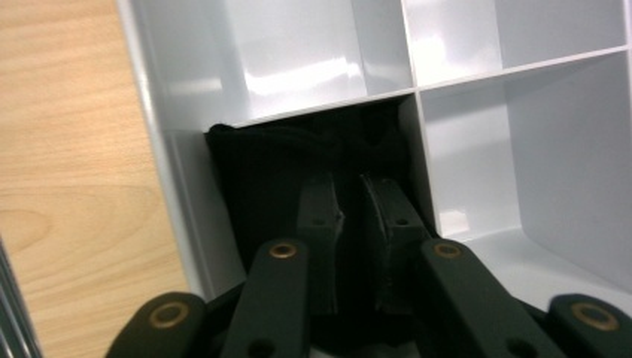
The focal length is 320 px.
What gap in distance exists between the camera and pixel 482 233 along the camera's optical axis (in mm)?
151

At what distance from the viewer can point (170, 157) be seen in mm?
65

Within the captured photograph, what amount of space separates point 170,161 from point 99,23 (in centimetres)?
10.7

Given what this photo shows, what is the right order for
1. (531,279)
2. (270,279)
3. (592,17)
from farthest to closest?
(531,279)
(592,17)
(270,279)

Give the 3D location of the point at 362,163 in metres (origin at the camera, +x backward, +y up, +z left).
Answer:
(-0.096, 0.004, -0.014)

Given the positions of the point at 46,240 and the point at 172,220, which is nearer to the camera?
the point at 172,220

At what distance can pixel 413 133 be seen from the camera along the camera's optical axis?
0.318 feet

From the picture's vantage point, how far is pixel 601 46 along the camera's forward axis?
0.10 m

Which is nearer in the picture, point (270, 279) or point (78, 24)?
point (270, 279)

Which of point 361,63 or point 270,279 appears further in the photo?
point 361,63

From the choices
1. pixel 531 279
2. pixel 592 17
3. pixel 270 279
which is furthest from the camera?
pixel 531 279

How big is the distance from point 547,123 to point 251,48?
0.399 feet

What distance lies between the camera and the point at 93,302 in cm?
14.6

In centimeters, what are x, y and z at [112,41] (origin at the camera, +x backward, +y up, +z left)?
(-13.2, 5.7, 8.3)

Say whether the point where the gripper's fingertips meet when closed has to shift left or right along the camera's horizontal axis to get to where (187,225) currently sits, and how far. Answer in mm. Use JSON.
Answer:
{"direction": "left", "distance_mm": 38}

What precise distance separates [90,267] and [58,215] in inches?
1.05

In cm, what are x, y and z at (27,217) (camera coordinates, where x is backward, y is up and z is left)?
(-13.9, -1.7, 12.5)

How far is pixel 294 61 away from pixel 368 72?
32 mm

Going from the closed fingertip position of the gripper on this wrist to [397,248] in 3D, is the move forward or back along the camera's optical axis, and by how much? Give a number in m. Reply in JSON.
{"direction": "back", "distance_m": 0.037}

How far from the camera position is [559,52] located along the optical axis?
0.11 meters

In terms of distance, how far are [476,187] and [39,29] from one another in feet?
0.65

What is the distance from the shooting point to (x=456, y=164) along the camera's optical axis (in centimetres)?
14.7

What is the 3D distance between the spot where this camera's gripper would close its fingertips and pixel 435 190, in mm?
57

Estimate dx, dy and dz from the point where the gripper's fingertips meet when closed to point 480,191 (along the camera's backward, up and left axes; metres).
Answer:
(-0.036, 0.000, -0.066)

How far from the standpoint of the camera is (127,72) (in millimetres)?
134

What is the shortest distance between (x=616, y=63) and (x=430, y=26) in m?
0.07

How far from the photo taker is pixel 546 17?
0.11 meters
